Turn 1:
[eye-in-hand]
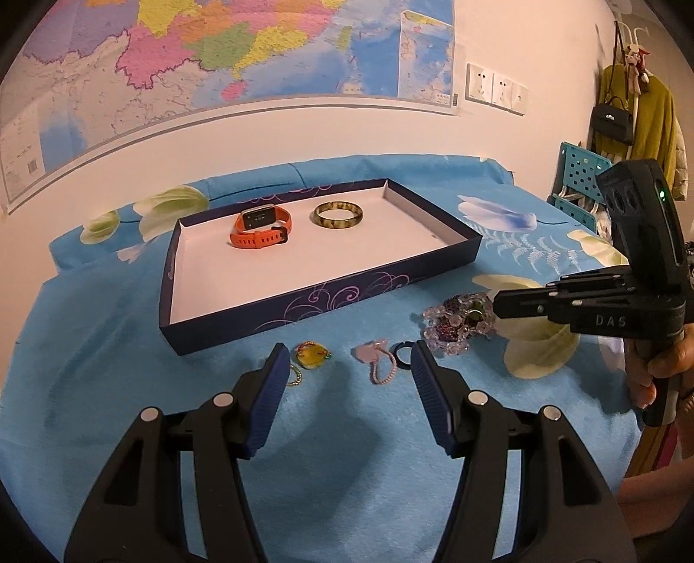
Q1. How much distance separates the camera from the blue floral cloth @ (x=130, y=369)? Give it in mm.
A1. 145

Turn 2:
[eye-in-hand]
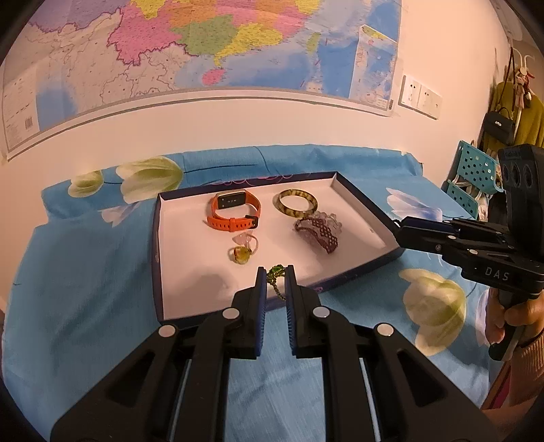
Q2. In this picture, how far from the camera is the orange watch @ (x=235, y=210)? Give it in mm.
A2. 286

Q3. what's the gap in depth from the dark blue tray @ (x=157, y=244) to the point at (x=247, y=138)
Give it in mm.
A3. 163

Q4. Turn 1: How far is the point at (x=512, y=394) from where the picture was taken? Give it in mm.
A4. 147

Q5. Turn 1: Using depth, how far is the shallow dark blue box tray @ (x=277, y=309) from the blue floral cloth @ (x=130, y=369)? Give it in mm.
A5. 132

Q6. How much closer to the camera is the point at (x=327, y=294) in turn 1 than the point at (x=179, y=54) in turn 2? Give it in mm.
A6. 29

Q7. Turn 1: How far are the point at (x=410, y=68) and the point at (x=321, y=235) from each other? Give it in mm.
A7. 367

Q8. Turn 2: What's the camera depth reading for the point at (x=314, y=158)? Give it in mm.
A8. 413

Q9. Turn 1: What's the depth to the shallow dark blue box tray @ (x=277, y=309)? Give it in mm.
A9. 181

